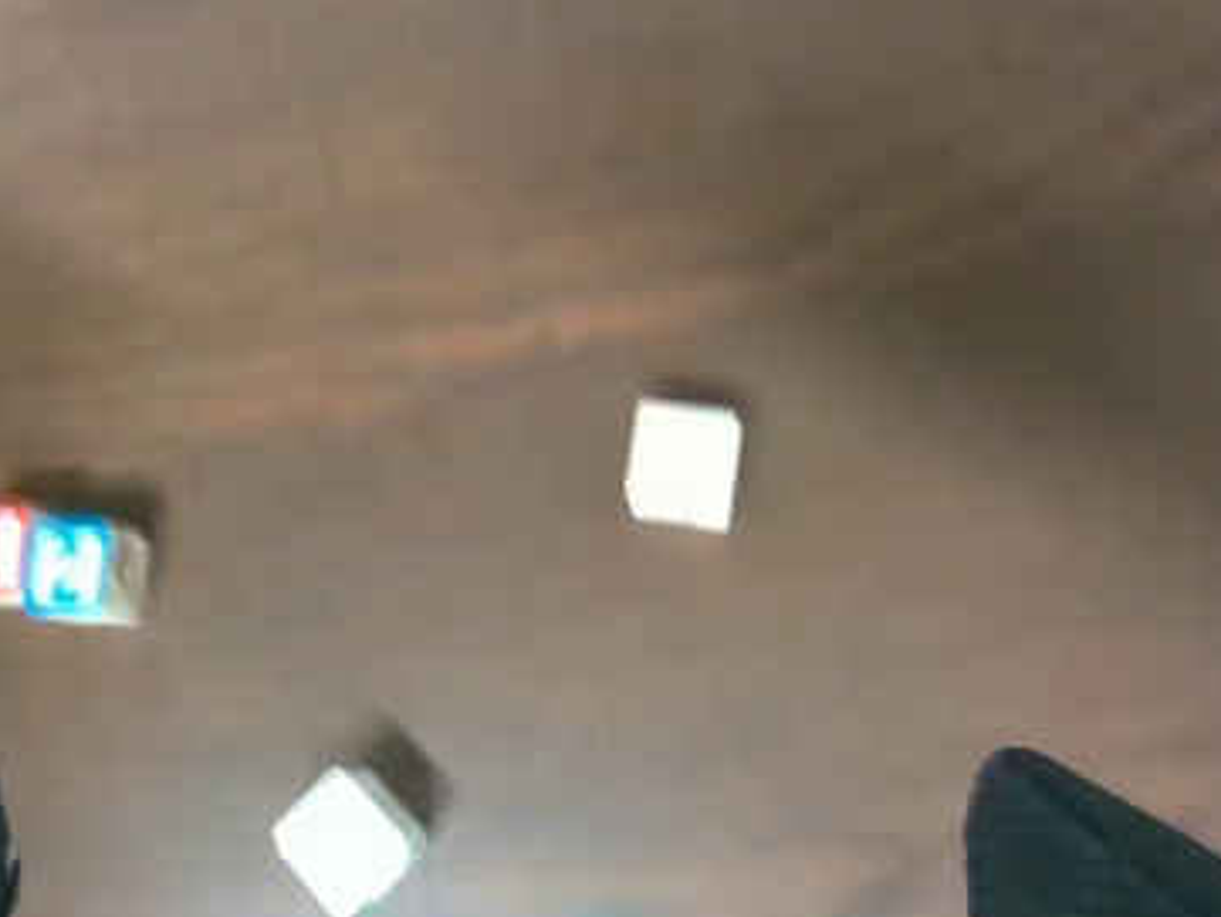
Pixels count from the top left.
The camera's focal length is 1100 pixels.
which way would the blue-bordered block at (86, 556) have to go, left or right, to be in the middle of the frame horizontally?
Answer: right
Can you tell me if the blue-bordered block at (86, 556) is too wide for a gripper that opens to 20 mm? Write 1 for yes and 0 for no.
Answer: 1
